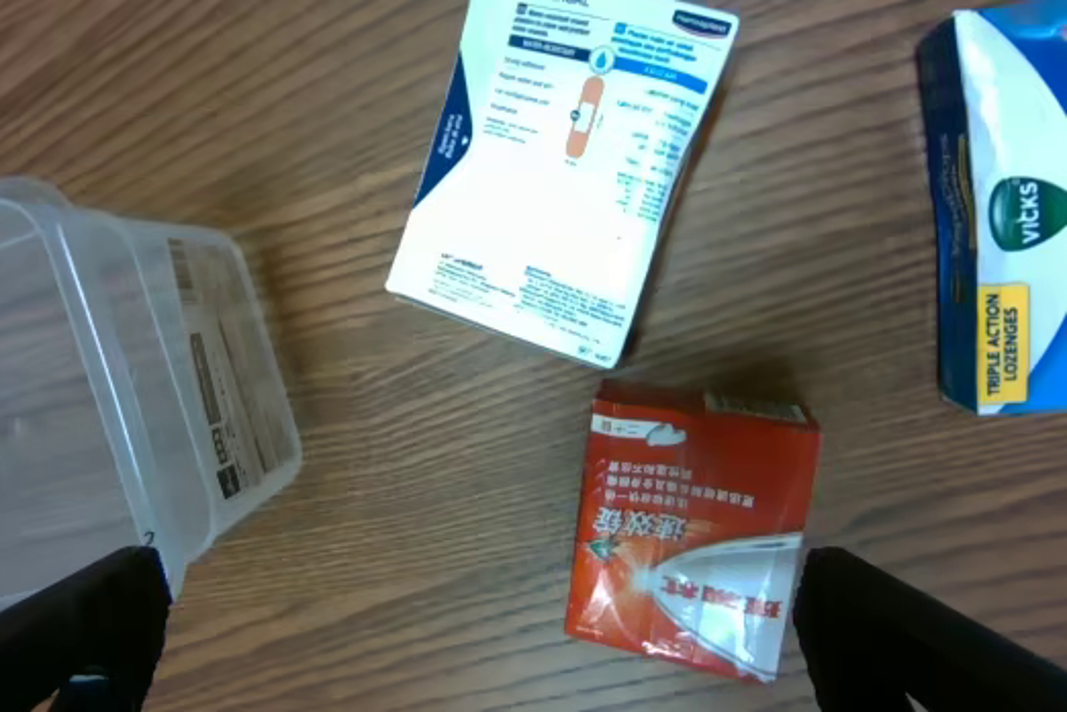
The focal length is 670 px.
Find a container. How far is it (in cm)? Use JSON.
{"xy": [58, 414], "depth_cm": 31.9}
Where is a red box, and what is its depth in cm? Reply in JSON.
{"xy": [704, 459], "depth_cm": 21.1}
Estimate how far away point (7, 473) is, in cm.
33.4
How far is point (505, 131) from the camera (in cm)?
20.7
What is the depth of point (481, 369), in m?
0.26
